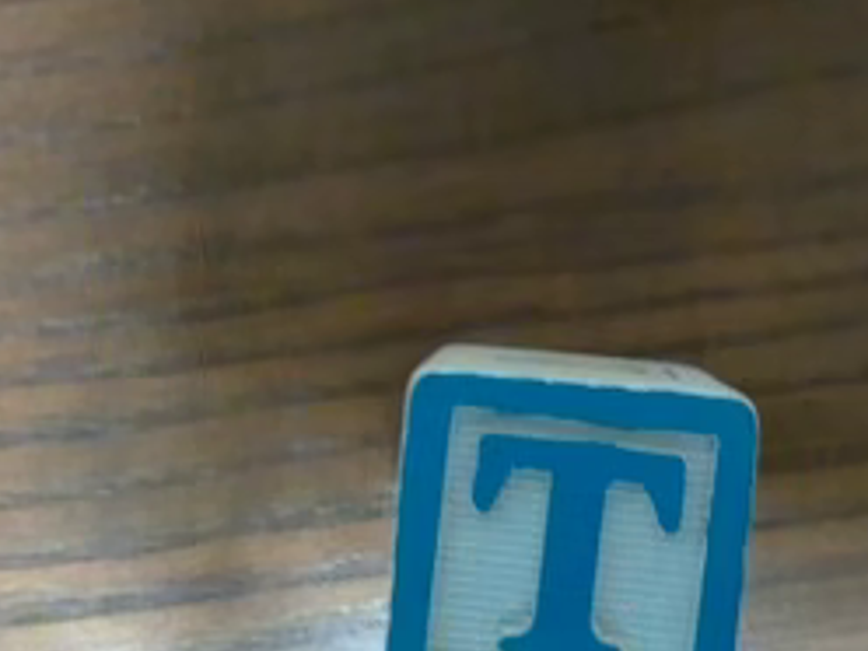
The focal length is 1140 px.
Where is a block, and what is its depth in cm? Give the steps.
Position in the image: (575, 456)
Endpoints: (402, 523), (743, 557)
Size in pixels = √((743 - 402)² + (557 - 523)²) = 343 px
Real size ≈ 2.9 cm
Distance = focal length · real size / size in pixels = 1140 · 2.9 / 343 = 9.6 cm
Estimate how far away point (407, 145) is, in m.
0.12
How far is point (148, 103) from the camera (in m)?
0.12
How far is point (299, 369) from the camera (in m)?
0.13
